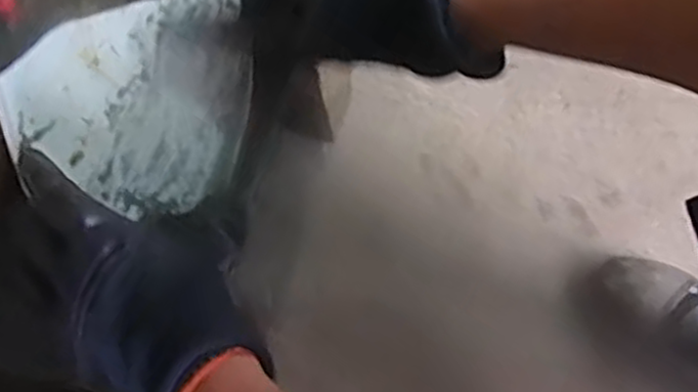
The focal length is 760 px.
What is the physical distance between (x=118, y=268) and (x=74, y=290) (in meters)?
0.029

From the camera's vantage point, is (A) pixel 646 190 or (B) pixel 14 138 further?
(A) pixel 646 190

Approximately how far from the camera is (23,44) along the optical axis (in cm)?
48.6

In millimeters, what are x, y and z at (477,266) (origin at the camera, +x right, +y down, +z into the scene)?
(127, 70, 747)

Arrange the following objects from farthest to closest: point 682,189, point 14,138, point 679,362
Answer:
point 682,189 → point 679,362 → point 14,138

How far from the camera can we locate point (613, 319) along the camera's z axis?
0.694 meters

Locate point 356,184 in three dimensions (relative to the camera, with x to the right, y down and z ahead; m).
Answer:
(0.008, -0.011, 0.771)

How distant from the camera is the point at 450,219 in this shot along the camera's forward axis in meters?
0.753

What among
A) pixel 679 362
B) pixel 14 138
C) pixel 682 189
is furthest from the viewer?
pixel 682 189

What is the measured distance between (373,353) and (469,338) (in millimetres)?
96

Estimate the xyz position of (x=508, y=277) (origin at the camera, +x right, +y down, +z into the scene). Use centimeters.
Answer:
(15.5, 8.0, 73.7)

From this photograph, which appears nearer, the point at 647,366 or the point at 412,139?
the point at 647,366

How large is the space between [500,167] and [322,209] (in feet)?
0.612

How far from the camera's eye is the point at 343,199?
30.31 inches

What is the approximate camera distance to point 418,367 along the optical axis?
0.729 meters

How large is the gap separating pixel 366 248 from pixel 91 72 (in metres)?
0.365

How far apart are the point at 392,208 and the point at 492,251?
0.354 ft

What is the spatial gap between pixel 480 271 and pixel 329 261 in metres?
0.150

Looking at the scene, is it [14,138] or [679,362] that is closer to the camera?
[14,138]

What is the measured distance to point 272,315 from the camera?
73.5cm

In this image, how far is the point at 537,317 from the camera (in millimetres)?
737

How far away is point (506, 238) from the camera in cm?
73.9

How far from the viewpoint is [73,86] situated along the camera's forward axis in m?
0.460
